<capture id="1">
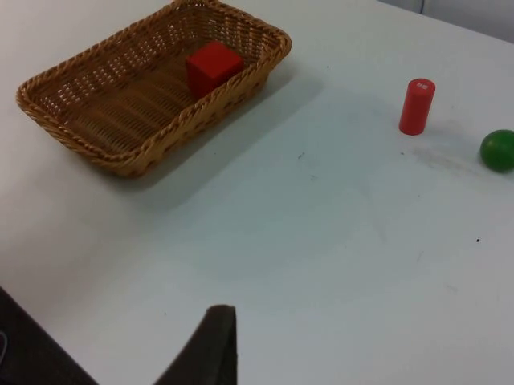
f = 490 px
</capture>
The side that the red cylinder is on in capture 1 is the right.
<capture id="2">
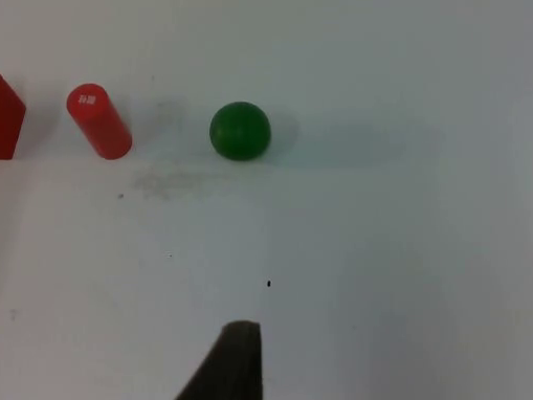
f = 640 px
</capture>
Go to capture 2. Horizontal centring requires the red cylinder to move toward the right.
